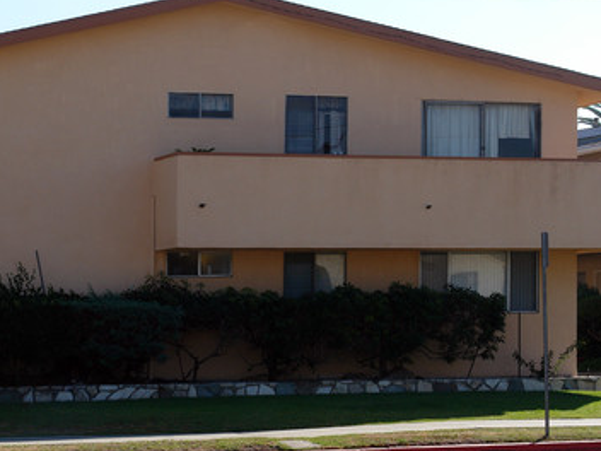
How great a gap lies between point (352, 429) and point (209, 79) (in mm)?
9116

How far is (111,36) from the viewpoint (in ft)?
79.9

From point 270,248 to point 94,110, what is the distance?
420 cm

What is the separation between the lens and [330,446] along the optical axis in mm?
16084

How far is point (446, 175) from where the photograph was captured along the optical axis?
80.8 ft

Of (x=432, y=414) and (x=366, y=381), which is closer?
(x=432, y=414)

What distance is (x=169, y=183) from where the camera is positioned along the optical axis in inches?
928

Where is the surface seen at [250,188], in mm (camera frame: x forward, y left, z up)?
(23581, 915, 666)

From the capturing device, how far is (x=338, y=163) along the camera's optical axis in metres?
24.1

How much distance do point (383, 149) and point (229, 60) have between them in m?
3.49

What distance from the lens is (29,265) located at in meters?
23.6

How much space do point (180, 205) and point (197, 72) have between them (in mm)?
3076

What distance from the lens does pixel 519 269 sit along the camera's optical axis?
85.2 feet

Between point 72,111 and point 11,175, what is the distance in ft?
5.44

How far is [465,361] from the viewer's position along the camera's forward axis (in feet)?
83.7

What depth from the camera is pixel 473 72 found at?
86.0 feet

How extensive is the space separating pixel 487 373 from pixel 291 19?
7.93m

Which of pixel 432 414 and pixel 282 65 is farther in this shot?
pixel 282 65

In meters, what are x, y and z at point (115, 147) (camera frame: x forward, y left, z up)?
(24.25, 3.47, 1.46)

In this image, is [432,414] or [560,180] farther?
[560,180]

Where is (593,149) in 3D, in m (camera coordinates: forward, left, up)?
(36.43, -8.06, 2.09)
